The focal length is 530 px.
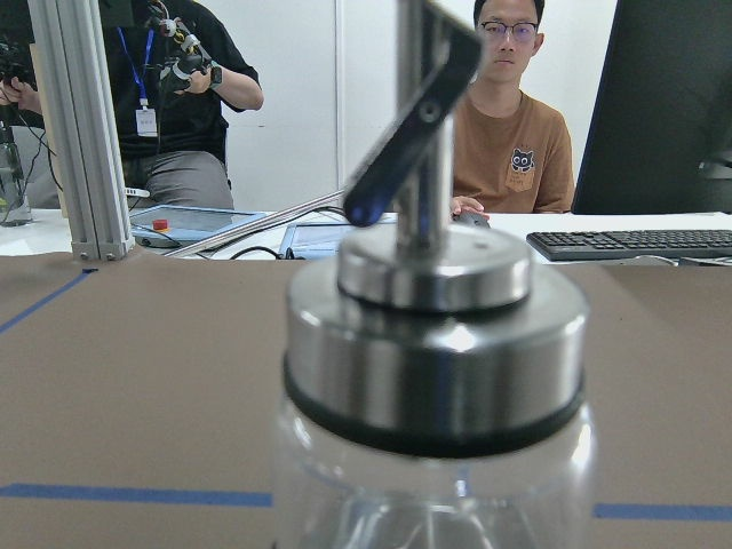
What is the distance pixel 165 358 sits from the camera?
0.430 metres

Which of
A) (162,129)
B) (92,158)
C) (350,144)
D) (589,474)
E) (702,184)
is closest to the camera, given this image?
(589,474)

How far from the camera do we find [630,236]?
106.2 centimetres

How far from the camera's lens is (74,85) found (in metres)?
0.574

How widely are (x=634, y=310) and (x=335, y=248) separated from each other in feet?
1.765

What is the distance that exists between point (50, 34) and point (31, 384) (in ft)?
1.257

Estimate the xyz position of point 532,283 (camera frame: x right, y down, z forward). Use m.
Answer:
(0.096, 0.006, 0.308)

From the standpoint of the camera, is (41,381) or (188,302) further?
(188,302)

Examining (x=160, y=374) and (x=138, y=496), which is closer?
(x=138, y=496)

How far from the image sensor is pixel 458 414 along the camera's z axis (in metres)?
0.224

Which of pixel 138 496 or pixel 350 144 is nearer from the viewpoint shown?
pixel 138 496

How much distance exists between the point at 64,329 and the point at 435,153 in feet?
1.361

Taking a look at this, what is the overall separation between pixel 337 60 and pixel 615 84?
1.890 m

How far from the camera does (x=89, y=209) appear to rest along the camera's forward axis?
621 mm

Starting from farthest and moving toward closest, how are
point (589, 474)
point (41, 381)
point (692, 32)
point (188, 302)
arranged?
point (692, 32)
point (188, 302)
point (41, 381)
point (589, 474)

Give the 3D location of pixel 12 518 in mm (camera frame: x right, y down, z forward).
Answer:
(-184, 127, 272)

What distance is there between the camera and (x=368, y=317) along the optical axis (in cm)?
22.9

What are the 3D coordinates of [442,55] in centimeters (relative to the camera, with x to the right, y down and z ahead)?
(2.7, -7.9, 19.3)

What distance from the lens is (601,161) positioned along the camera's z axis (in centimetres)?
71.4

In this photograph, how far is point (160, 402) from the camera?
37.2 cm

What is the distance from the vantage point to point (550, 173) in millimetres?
1513

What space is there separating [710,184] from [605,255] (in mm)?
243

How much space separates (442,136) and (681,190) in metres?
0.703
